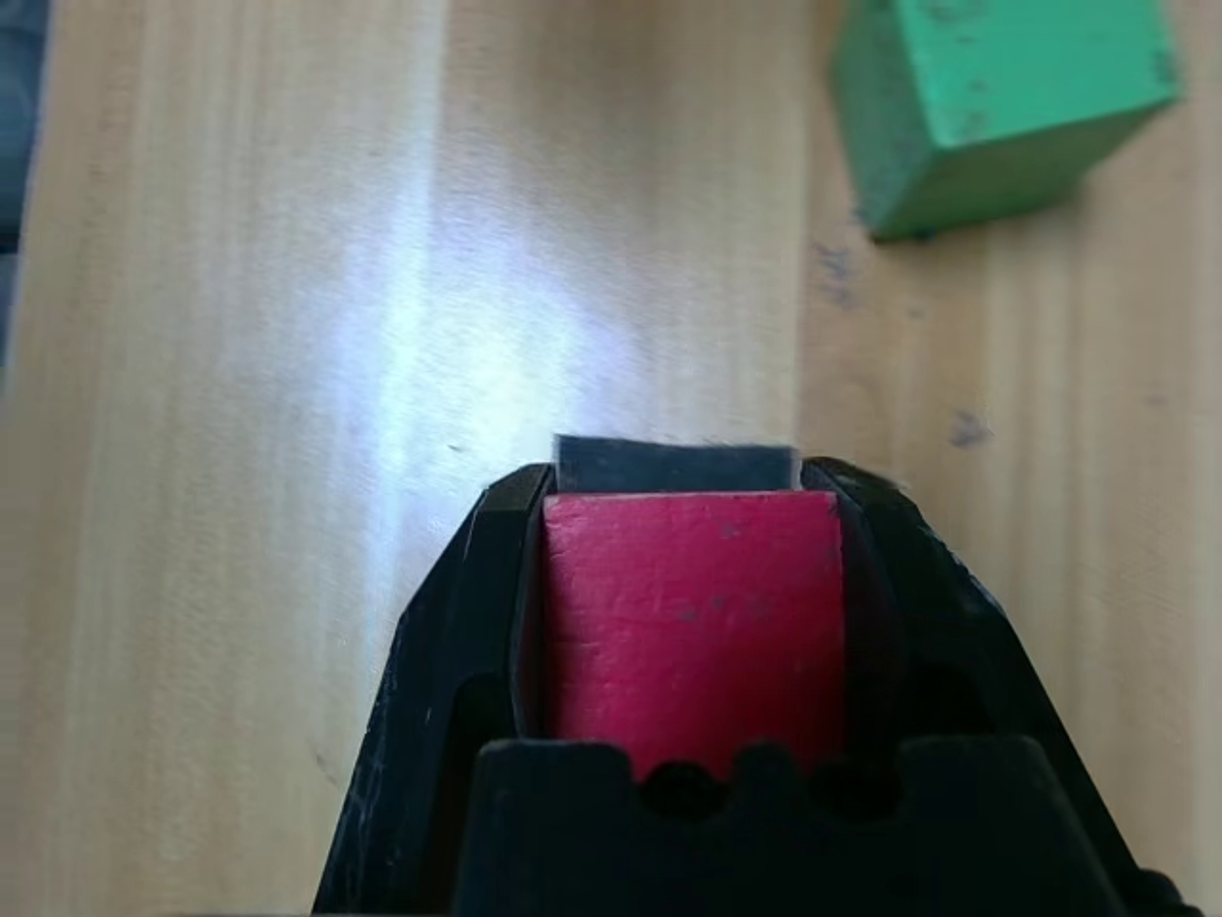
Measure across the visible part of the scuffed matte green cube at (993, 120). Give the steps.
True size ~ 5.3 cm
Edges: (841, 120), (1146, 120)
Apparent size = 1146 - 841 = 305 px
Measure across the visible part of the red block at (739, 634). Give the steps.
True size ~ 3.9 cm
Edges: (547, 638), (843, 633)
Apparent size = sqrt((843 - 547)**2 + (638 - 633)**2) = 296 px
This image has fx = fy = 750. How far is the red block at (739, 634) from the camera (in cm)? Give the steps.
Depth = focal length * true size / apparent size = 750 * 3.9 / 296 = 9.9 cm
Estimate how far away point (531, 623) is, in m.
0.091
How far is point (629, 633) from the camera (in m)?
0.097
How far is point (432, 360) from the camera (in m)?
0.160
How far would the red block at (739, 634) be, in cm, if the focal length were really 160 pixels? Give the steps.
Depth = focal length * true size / apparent size = 160 * 3.9 / 296 = 2.1 cm
